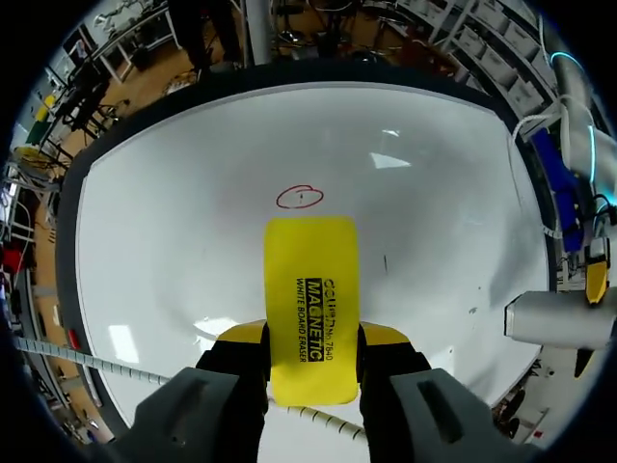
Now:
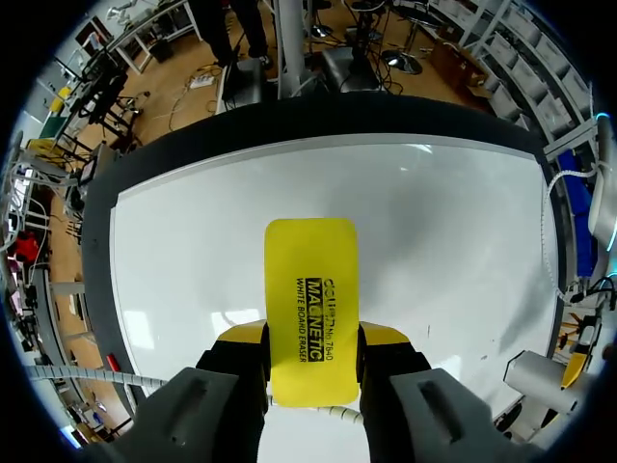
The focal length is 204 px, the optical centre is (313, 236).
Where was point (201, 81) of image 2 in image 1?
[178, 86]
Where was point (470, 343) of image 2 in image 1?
[450, 287]
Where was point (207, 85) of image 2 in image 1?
hidden
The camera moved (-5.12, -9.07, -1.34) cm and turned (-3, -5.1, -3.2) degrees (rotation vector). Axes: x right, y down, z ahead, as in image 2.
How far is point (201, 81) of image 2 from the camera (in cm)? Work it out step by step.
In image 1: (178, 86)
Lens distortion: too large to triangulate
Depth ~ 110.5 cm
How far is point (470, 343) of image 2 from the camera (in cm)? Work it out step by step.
In image 1: (450, 287)
Lens distortion: too large to triangulate
Depth ~ 18.6 cm
